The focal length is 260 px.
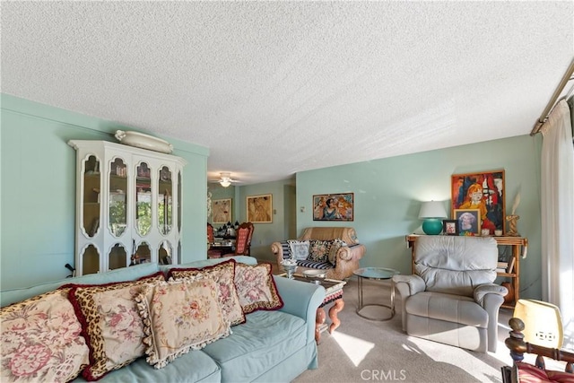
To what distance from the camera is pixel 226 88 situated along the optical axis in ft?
6.87

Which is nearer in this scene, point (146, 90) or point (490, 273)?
point (146, 90)

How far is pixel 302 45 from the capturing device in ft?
5.08

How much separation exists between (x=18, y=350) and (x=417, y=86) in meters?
2.85

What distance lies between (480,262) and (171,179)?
360 cm

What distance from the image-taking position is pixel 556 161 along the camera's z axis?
2.60m

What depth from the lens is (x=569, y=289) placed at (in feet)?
7.77

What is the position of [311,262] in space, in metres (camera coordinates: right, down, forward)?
(0.44, 1.27, 4.58)

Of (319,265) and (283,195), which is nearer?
(319,265)

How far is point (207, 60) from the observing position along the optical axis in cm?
171

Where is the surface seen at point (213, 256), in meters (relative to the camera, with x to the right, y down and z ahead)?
(-1.56, 1.39, 5.46)

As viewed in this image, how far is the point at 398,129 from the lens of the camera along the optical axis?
3158 millimetres

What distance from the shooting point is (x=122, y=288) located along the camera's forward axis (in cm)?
153

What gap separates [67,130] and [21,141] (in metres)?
0.37

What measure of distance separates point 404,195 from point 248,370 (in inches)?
154

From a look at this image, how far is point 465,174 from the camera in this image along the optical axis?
3.95 meters

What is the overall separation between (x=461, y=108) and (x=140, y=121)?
3.36m

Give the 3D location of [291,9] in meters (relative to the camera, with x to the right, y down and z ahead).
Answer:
(0.02, -0.91, 1.28)

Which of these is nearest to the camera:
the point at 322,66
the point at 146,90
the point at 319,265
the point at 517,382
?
the point at 517,382

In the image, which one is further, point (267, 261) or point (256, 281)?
point (267, 261)

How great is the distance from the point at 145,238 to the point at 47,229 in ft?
2.61

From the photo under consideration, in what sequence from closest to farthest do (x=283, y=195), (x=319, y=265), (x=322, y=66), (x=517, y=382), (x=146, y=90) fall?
(x=517, y=382)
(x=322, y=66)
(x=146, y=90)
(x=319, y=265)
(x=283, y=195)

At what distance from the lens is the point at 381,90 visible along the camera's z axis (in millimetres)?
2135
